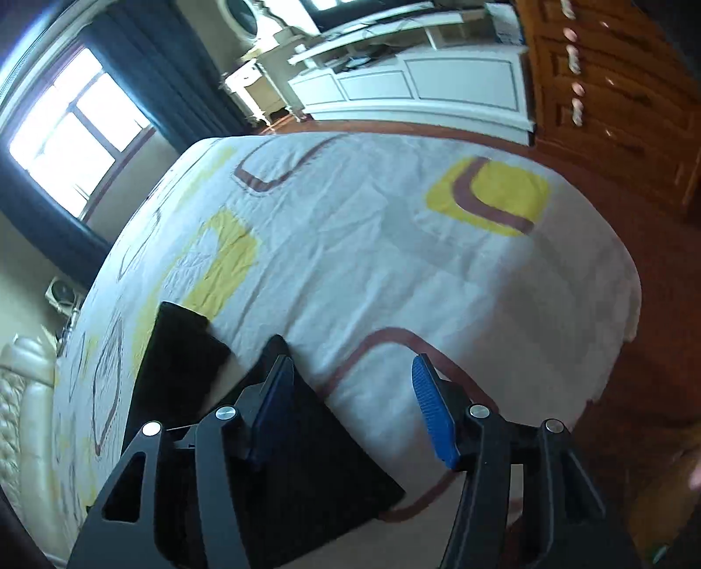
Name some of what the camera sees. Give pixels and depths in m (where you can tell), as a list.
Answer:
- wooden wardrobe (614, 88)
- pants (184, 368): 0.186 m
- sheet (373, 272): 0.177 m
- padded headboard (14, 414)
- white cabinet (416, 83): 0.875 m

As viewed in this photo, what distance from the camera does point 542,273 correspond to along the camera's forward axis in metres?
0.127

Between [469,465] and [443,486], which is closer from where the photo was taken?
[469,465]

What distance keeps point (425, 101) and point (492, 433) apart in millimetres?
1281

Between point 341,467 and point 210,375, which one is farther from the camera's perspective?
point 210,375

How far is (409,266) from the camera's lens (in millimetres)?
167

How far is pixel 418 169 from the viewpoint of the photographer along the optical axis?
0.212 m

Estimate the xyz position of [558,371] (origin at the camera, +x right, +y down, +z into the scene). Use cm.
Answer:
(10.2, 4.0, 10.1)

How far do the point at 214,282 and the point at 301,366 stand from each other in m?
0.161

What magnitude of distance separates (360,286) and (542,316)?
0.374ft

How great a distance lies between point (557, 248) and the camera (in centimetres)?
12.9

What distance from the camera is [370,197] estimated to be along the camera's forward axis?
21.9 centimetres

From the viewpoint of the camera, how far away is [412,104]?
0.984 meters

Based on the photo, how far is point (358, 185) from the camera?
0.235 m

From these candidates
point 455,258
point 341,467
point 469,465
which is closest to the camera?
point 469,465

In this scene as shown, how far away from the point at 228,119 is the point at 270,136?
103.37 inches

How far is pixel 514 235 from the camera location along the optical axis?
14.3 cm

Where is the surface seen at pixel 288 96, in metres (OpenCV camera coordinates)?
(-0.482, -1.441, 1.540)
